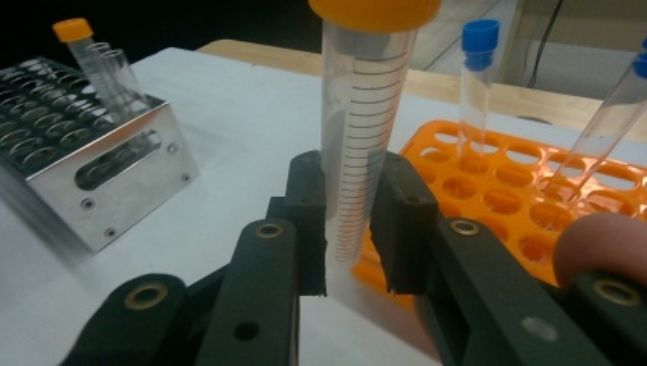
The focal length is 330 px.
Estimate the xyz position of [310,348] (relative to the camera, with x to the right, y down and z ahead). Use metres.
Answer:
(-0.007, 0.089, 0.177)

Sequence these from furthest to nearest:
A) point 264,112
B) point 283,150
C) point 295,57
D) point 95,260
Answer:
point 295,57
point 264,112
point 283,150
point 95,260

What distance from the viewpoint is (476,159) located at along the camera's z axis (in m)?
0.20

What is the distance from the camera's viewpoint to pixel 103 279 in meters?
0.22

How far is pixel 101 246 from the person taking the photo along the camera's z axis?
243 millimetres

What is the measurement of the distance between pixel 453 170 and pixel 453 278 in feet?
0.48

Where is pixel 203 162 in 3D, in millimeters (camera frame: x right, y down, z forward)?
(-112, -19, 311)

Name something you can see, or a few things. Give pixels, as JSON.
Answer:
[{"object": "orange cap", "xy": [374, 12]}]

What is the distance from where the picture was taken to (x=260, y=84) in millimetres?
419

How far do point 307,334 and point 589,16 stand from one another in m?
1.47

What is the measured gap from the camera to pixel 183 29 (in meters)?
0.86

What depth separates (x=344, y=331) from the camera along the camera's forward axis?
7.18 inches

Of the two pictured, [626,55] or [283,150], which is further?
[626,55]

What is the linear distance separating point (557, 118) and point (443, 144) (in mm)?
203

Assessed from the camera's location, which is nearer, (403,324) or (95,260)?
(403,324)

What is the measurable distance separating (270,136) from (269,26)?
3.238ft

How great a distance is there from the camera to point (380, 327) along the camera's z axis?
0.598 feet

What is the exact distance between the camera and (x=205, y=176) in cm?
29.5
